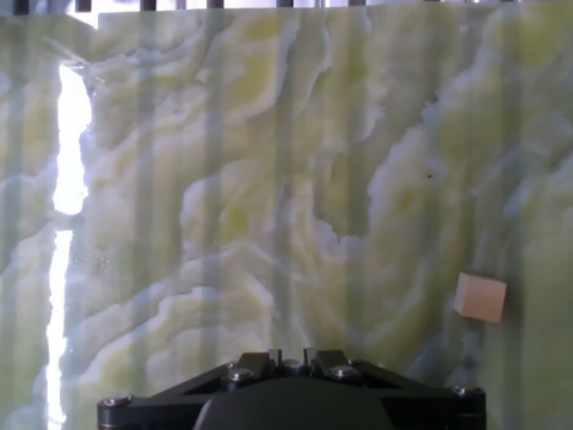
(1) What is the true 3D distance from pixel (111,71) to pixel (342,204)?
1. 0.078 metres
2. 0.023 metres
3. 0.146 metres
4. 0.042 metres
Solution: 3.
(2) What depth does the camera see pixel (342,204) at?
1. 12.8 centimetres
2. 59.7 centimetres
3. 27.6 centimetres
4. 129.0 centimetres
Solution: 3.
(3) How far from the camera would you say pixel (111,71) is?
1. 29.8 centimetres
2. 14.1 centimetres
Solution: 1.
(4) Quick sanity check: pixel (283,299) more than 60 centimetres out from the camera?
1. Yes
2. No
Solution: 2.
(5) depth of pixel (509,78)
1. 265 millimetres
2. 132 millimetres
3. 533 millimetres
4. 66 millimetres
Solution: 1.
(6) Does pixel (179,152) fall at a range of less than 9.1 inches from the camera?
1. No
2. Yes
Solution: 1.
